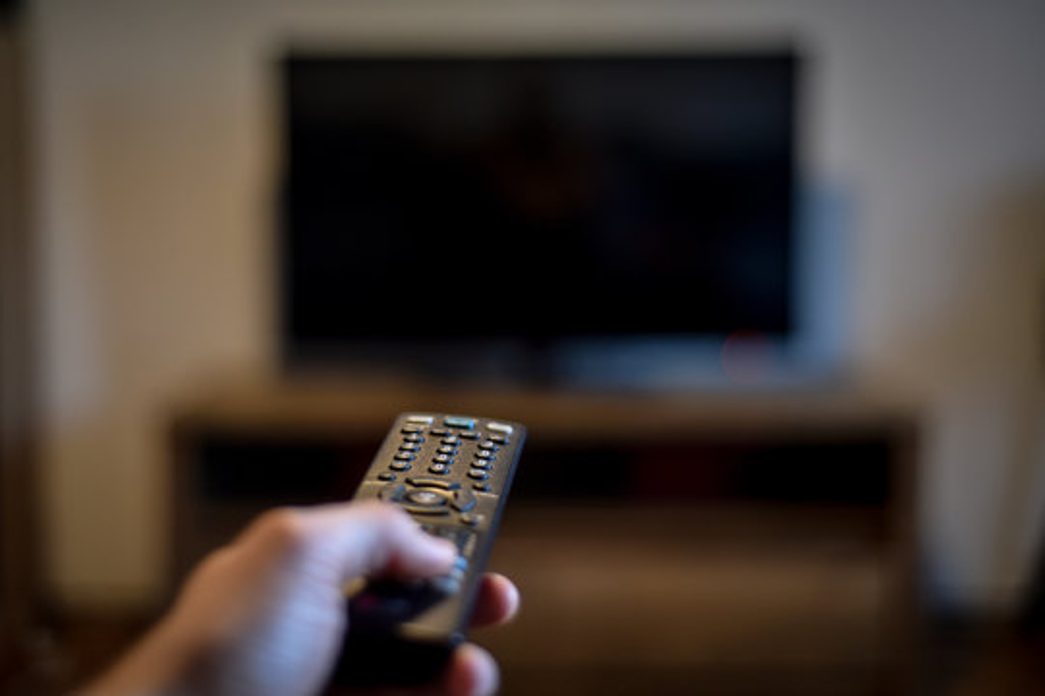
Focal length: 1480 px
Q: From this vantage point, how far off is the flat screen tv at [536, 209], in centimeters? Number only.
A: 286.8
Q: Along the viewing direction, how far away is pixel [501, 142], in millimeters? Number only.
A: 2859
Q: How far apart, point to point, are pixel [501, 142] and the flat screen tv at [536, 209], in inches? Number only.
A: 5.8
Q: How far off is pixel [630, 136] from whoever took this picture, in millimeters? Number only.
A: 2850
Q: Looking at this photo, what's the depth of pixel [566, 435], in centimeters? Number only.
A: 259.5
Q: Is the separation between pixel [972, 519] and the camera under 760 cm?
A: Yes.
